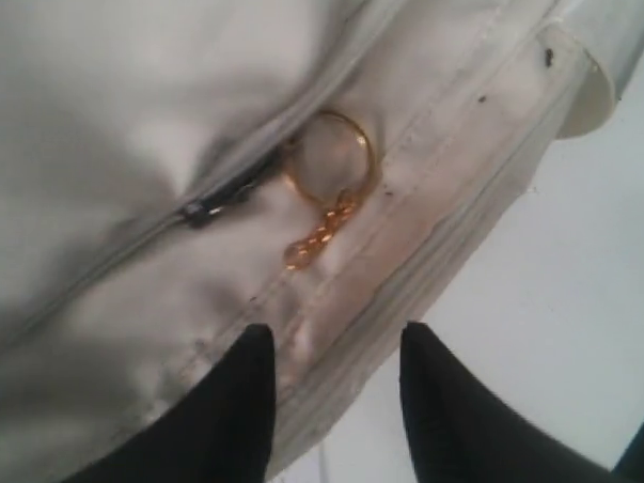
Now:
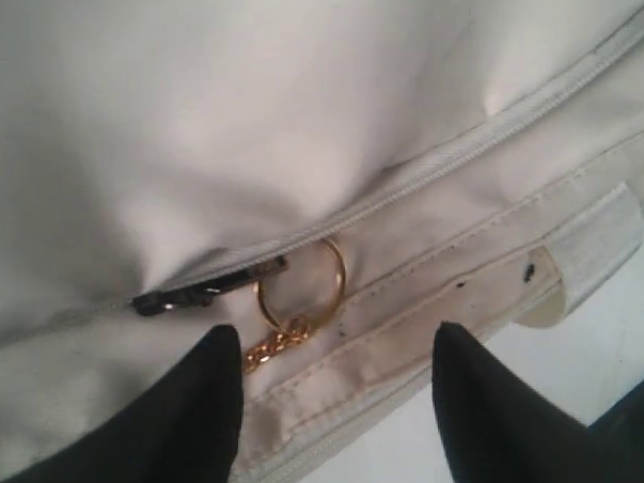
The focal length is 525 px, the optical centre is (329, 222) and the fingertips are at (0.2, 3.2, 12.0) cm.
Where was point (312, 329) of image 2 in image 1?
[359, 199]
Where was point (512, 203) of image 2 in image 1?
[497, 2]
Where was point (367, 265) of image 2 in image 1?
[387, 124]
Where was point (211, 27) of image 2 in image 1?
out of view
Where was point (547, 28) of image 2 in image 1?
out of view
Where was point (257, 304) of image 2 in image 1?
[296, 189]
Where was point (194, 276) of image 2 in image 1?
[221, 176]
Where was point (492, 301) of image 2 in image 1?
[520, 104]
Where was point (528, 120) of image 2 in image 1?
out of view
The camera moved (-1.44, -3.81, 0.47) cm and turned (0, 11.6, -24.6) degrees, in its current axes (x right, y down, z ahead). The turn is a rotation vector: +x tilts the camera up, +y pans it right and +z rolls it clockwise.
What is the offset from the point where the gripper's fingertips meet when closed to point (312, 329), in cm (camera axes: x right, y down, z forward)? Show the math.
Match in image 1: (359, 199)
Lens distortion: small
Corrected for the turn = (359, 199) rotated by (0, -11.6, 24.6) degrees = (262, 191)
Disparity in y = 191 - 329 = -138 px
Pixels from centre = 191 - 222 = -31 px
Depth = (focal length * move down - pixels from centre * move ahead) / disparity = (525 * (-3.81) - (-31) * 0.47) / (-138) = (-2000.25 - (-14.57)) / (-138) = -1985.68 / (-138) = 14.4 cm
Right of the camera = (x - centre x) * depth / focal length = (312 - 329) * 14.4 / 525 = -0.5 cm
Down from the camera = (y - centre y) * depth / focal length = (329 - 222) * 14.4 / 525 = 2.9 cm
Offset = (right, down, depth) - fingertips = (-0.5, 2.9, 14.4) - (0.2, 3.2, 12.0) = (-0.7, -0.3, 2.4) cm
Between the fingers? no
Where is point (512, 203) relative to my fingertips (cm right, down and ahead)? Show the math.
Match in image 1: (497, 2)
Lens distortion: small
Corrected for the turn = (497, 2) rotated by (0, -11.6, 24.6) degrees = (459, 78)
Disparity in y = 78 - 203 = -125 px
Pixels from centre = 78 - 222 = -144 px
Depth = (focal length * move down - pixels from centre * move ahead) / disparity = (525 * (-3.81) - (-144) * 0.47) / (-125) = (-2000.25 - (-67.68)) / (-125) = -1932.57 / (-125) = 15.5 cm
Right of the camera = (x - centre x) * depth / focal length = (512 - 329) * 15.5 / 525 = 5.4 cm
Down from the camera = (y - centre y) * depth / focal length = (203 - 222) * 15.5 / 525 = -0.6 cm
Offset = (right, down, depth) - fingertips = (5.4, -0.6, 15.5) - (0.2, 3.2, 12.0) = (5.2, -3.8, 3.5) cm
Between the fingers? no
